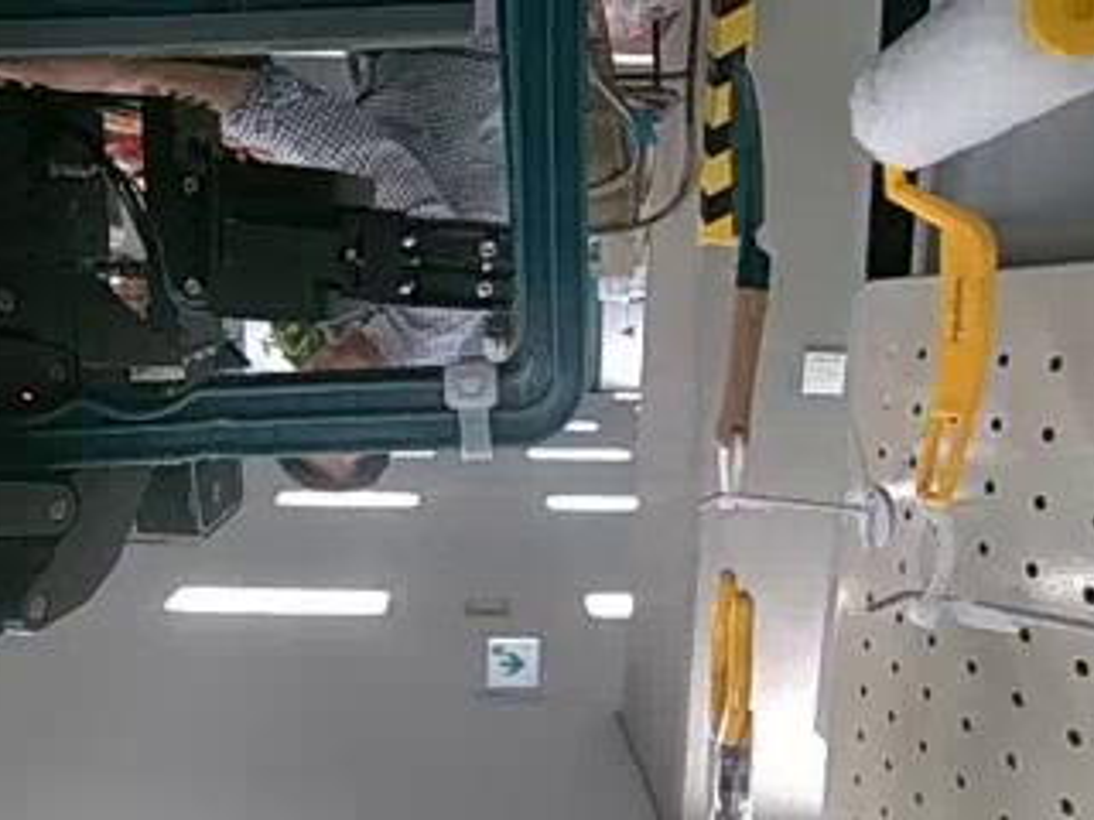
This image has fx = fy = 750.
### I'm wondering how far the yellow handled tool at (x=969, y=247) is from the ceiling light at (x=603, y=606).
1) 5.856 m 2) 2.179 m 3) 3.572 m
3)

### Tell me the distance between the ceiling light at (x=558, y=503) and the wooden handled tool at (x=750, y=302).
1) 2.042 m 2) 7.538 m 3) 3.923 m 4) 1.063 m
3)

